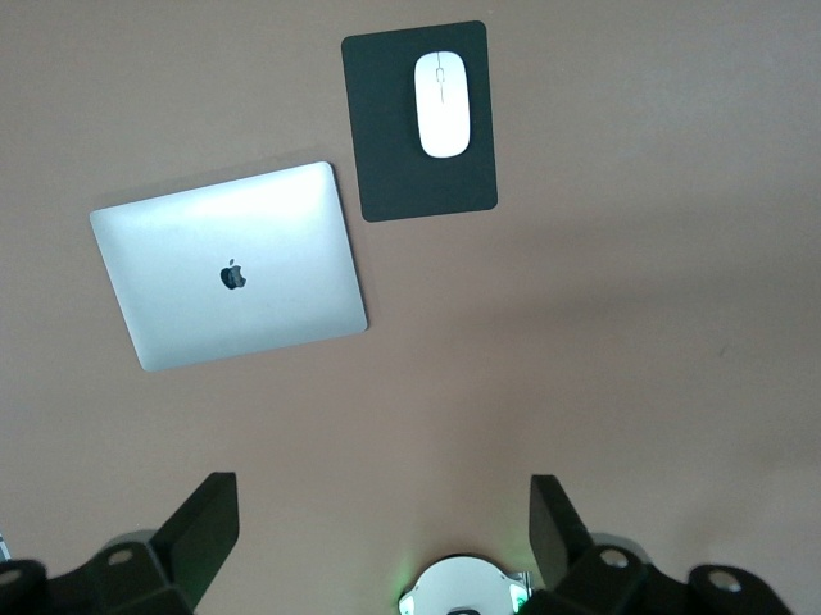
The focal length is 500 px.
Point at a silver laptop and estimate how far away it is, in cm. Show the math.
Location: (232, 268)
Edge pixels: (117, 295), (349, 245)
Size in pixels = √((349 − 117)² + (295 − 245)²) = 237 px
Physical size ≈ 30.3 cm
Distance from the camera = focal length × physical size ÷ size in pixels = 500 × 30.3 ÷ 237 = 63.9 cm
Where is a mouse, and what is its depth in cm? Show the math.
Location: (440, 77)
Edge pixels: (438, 51), (446, 156)
Size in pixels = √((446 − 438)² + (156 − 51)²) = 105 px
Physical size ≈ 11.2 cm
Distance from the camera = focal length × physical size ÷ size in pixels = 500 × 11.2 ÷ 105 = 53.3 cm
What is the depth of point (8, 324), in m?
0.64
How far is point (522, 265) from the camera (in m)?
0.62
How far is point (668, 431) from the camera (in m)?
0.67
